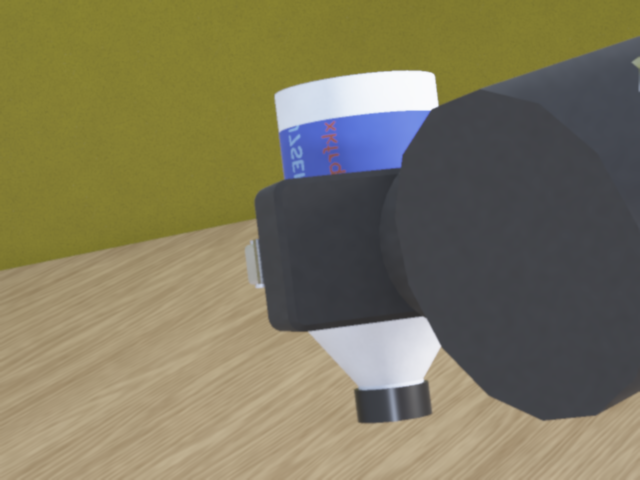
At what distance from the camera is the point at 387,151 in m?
0.538

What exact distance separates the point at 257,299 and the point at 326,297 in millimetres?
2295

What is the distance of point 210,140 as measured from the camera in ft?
9.984

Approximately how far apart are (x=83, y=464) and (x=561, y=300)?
1.967 m

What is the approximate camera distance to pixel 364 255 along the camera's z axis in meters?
0.454

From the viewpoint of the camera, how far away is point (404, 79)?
0.544 m

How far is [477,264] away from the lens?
1.109 feet

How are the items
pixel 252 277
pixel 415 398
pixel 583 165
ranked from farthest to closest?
pixel 415 398, pixel 252 277, pixel 583 165

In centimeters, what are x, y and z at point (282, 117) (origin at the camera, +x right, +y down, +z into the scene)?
(-1.5, -4.8, 55.8)

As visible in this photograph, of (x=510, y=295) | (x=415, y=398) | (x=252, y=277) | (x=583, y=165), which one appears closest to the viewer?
(x=583, y=165)

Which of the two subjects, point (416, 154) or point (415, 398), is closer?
point (416, 154)

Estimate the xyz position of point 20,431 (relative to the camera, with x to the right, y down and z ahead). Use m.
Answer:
(-0.490, 0.313, 2.325)

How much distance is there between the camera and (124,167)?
117.90 inches

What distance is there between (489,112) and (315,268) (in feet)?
0.464

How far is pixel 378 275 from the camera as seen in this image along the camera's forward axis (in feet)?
1.493

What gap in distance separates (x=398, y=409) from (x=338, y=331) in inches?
1.55

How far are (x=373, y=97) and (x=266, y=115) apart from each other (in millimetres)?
2544

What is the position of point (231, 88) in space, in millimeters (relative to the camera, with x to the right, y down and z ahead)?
(-188, -322, 3021)

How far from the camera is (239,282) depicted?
2822 millimetres

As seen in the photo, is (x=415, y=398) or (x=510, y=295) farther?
(x=415, y=398)

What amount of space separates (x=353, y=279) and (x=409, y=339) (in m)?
0.097

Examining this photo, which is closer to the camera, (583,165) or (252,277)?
(583,165)

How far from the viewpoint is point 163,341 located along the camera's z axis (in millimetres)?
2598
